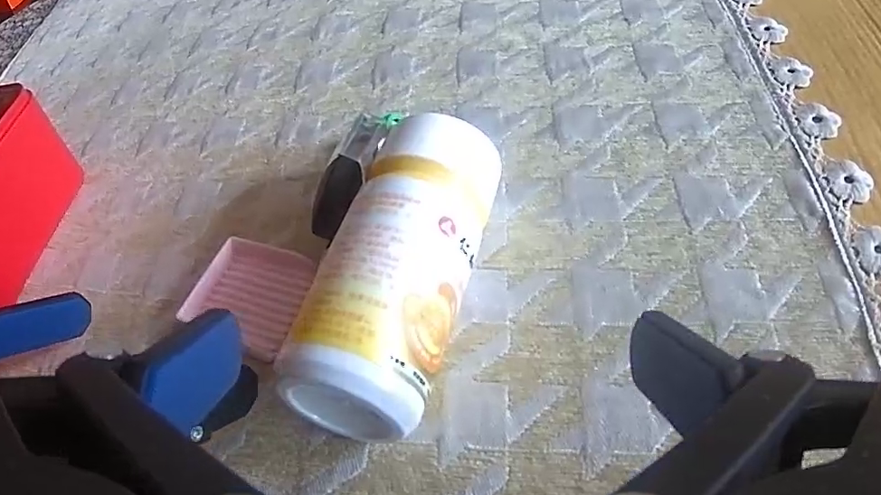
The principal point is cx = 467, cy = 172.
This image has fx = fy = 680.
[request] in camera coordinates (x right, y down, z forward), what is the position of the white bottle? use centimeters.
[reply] (-1.8, 4.6, 17.6)
